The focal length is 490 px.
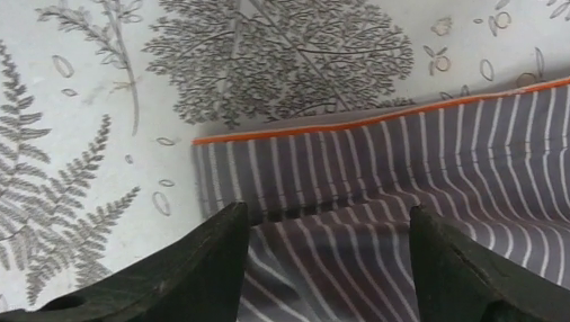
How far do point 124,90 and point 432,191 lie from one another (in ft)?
0.389

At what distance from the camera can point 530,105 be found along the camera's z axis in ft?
0.581

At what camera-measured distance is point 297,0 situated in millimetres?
178

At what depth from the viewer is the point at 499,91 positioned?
184 mm

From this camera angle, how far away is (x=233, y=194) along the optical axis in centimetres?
18.4

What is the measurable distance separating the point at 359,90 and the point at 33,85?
0.386 feet

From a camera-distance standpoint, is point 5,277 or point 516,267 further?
point 5,277

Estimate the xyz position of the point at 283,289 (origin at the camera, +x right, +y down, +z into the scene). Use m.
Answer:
(0.000, 0.041, 0.157)

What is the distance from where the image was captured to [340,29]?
18.0 centimetres

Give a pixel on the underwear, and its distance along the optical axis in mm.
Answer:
(523,140), 181 mm

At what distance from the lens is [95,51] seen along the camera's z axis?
0.589ft

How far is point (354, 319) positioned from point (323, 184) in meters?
0.050

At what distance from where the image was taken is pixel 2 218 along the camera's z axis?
0.190m

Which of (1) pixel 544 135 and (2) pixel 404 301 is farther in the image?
(1) pixel 544 135

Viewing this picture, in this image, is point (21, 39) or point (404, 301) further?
point (21, 39)

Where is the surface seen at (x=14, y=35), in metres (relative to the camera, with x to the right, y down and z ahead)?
(-0.094, -0.044, 0.178)

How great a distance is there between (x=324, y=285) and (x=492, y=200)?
74 millimetres

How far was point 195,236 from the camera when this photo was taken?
0.113 metres
